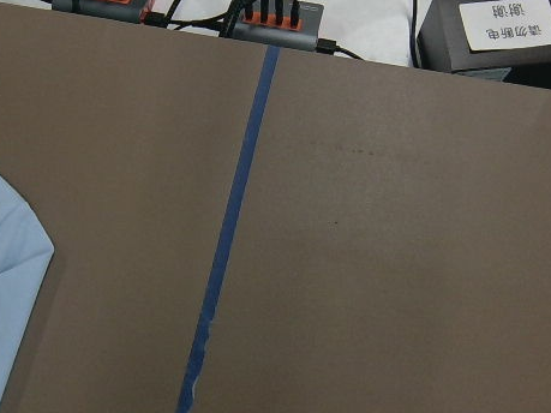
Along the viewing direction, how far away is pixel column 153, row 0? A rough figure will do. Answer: 57 centimeters
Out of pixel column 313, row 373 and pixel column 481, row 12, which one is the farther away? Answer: Pixel column 481, row 12
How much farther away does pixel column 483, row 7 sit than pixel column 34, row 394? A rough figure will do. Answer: 13 centimeters
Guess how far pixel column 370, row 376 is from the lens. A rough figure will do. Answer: 37 centimeters
